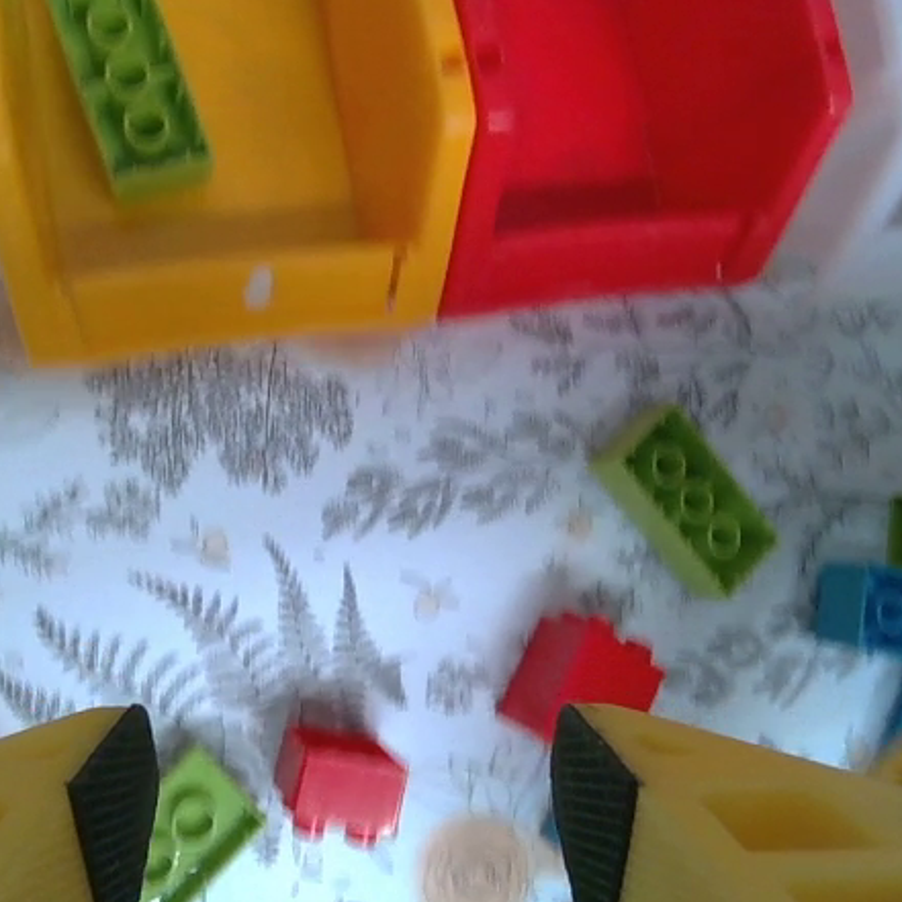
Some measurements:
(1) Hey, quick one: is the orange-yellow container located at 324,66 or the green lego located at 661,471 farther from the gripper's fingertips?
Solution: The orange-yellow container.
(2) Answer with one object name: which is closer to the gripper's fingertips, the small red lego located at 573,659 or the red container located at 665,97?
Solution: The small red lego.
